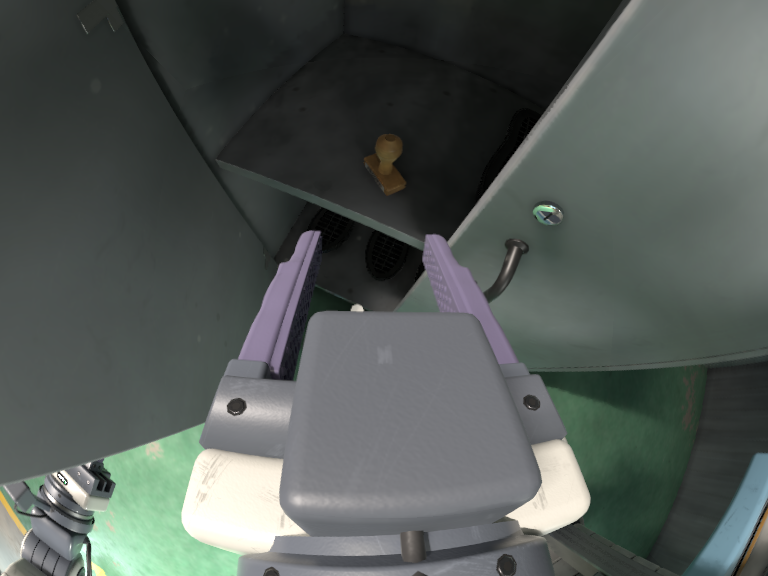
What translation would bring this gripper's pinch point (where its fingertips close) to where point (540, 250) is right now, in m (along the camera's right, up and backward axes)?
(0.131, 0.005, -0.043)

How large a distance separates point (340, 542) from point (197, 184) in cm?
40.4

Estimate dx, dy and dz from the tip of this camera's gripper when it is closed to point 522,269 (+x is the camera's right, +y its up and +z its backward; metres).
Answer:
(0.134, -0.007, -0.083)

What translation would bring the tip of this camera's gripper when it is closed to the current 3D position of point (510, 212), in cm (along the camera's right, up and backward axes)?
(9.5, 2.9, -2.1)

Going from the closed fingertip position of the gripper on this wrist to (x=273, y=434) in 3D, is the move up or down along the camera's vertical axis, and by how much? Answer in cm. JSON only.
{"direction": "down", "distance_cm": 5.4}

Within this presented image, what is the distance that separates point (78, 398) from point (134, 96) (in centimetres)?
25.6

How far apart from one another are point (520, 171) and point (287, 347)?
154 mm

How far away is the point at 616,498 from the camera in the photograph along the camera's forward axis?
717 mm

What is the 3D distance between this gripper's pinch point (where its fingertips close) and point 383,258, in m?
0.607

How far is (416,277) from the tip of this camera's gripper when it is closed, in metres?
0.594

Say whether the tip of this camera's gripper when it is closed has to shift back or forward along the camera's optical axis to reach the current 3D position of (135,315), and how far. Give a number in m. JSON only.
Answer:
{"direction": "forward", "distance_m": 0.035}

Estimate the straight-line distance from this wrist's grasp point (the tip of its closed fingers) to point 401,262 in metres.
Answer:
0.603

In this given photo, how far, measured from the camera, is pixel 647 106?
2.78 inches

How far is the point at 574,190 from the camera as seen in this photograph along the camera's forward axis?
5.50 inches

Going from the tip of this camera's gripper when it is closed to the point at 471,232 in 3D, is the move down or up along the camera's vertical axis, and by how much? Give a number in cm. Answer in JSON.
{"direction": "up", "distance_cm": 2.2}

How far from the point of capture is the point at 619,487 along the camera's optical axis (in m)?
0.730

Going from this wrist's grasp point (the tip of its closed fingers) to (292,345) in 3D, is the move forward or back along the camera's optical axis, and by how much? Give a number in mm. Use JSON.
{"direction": "back", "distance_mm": 75}

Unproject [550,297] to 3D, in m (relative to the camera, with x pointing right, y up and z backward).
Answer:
(0.173, -0.010, -0.271)

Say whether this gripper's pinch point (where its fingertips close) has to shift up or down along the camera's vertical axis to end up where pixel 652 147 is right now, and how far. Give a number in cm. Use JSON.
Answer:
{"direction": "up", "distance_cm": 4.2}

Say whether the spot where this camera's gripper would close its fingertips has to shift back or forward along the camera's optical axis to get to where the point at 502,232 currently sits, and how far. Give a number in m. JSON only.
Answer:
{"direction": "forward", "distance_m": 0.047}
